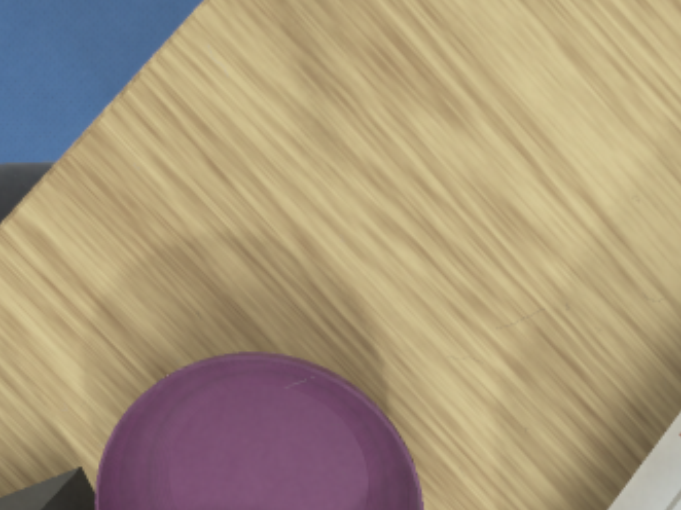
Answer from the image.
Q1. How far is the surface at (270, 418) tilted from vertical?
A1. 90 deg

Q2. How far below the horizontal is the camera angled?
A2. 82 deg

